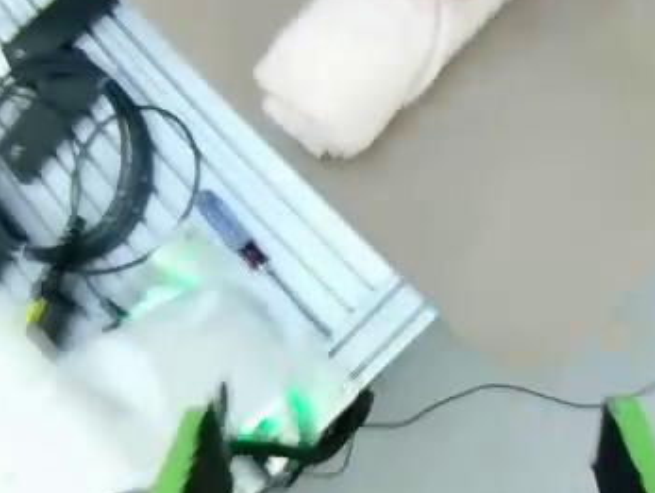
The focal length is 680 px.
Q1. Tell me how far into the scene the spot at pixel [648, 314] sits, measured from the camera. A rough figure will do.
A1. Maybe 133 cm.

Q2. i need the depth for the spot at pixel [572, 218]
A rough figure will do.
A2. I'd say 47 cm.

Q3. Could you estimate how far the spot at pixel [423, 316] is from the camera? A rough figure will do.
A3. Around 64 cm.

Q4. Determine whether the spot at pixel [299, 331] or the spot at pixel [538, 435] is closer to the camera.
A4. The spot at pixel [299, 331], by the look of it.

